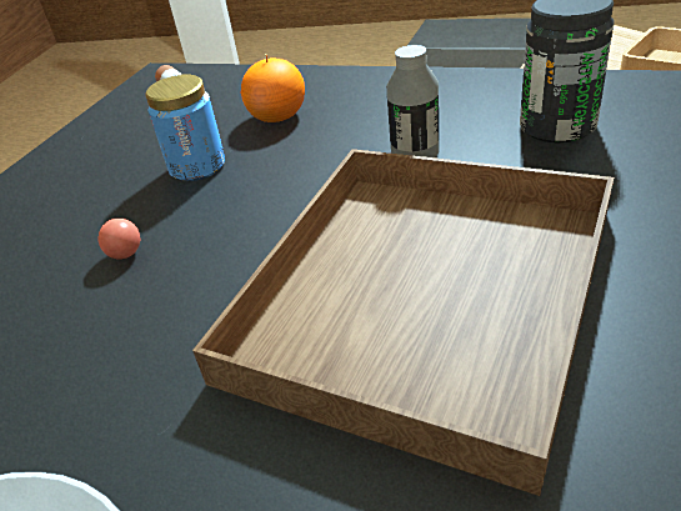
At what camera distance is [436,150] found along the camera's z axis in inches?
26.51

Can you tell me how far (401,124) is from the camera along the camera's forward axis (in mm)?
645

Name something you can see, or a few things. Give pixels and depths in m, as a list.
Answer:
- ball (119, 239): 0.572 m
- tray (422, 310): 0.493 m
- jar (185, 126): 0.652 m

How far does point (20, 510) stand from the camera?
13.51 inches

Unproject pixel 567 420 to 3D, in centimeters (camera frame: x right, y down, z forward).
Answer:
(14.5, 10.6, 40.6)

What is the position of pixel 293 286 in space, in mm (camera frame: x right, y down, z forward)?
(-41, 27, 533)

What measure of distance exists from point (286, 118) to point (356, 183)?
6.98 inches

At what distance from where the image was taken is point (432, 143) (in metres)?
0.662

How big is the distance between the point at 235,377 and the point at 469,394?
16.2 cm

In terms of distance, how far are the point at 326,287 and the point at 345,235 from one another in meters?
0.073

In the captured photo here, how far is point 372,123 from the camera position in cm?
75.3

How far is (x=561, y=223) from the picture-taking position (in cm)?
55.8

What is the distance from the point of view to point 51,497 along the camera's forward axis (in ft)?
1.112

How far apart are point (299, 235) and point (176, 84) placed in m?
0.244

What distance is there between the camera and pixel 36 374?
488mm
